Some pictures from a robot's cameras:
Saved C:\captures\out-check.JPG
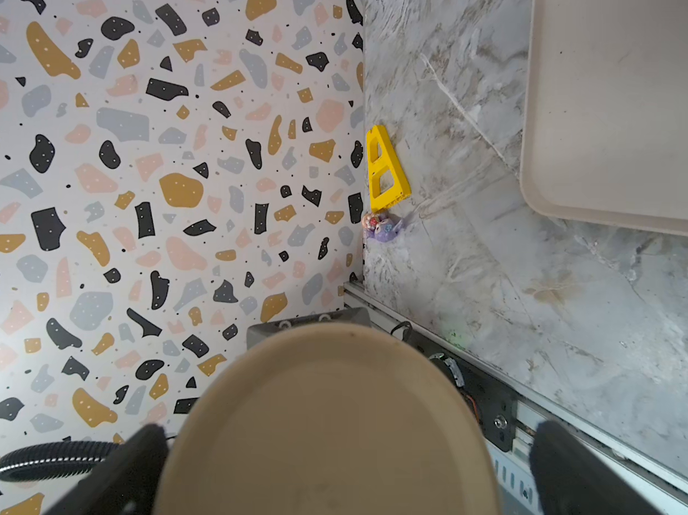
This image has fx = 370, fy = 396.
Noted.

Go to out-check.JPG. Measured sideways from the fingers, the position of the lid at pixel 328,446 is 0.006 metres to the left.
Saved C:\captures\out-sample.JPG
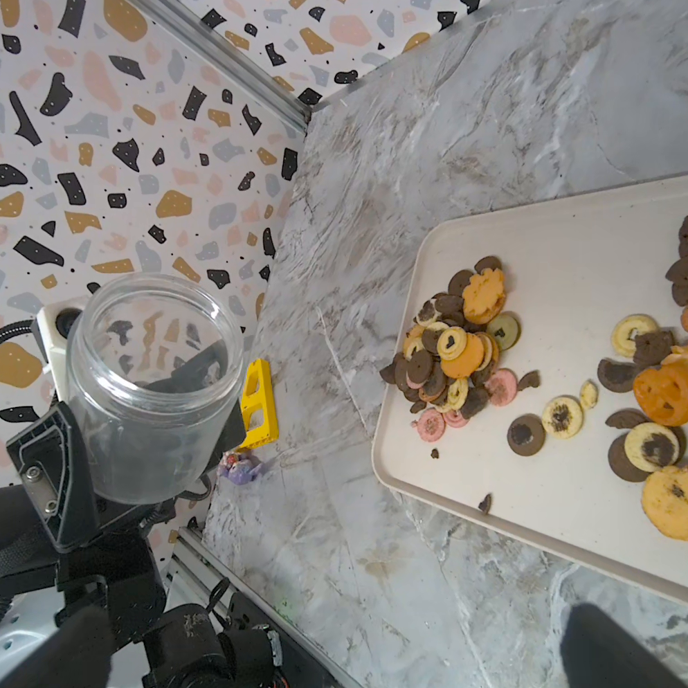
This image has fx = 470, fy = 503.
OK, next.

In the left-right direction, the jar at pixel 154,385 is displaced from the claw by 0.090 metres to the left.
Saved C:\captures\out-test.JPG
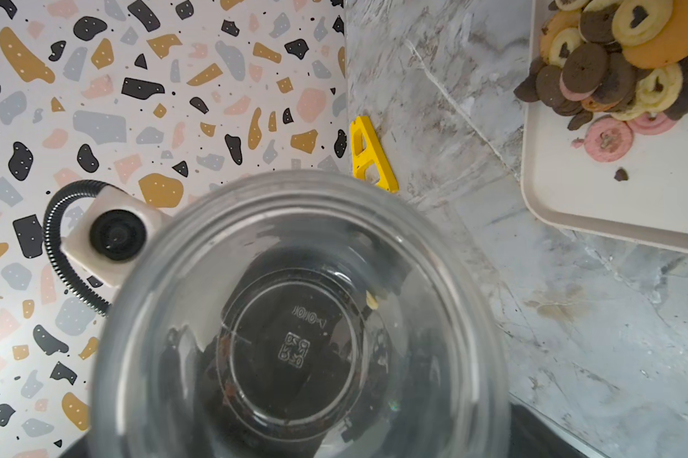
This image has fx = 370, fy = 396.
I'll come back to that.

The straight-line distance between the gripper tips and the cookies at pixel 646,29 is 0.284 metres.
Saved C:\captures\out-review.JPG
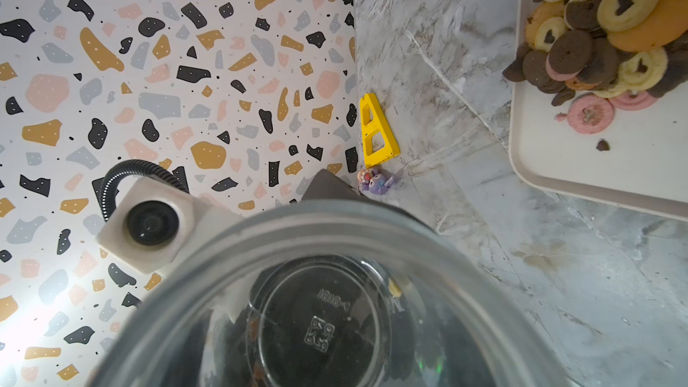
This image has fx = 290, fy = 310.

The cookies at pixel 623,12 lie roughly 0.275 metres from the fingertips.
